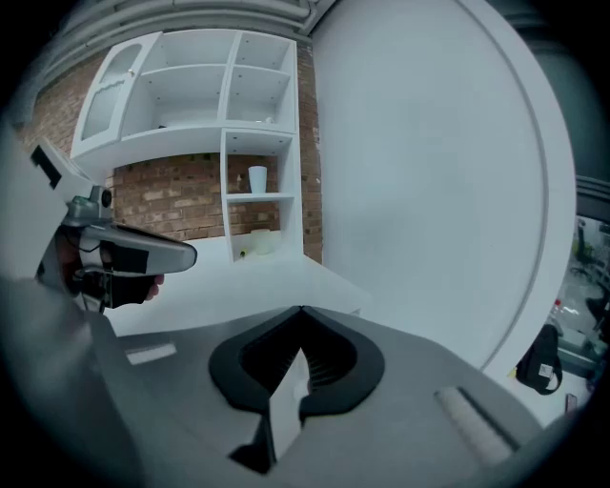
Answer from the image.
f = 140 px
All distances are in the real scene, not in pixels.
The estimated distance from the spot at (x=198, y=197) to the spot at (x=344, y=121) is 91 centimeters.
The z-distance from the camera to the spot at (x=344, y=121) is 68 centimeters.
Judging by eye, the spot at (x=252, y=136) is 47 centimeters from the camera.
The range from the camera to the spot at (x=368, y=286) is 72 centimeters.
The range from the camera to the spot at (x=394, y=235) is 57 centimeters.
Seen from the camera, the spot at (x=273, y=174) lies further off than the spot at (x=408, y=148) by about 37 centimeters.
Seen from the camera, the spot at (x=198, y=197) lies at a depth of 64 centimeters.
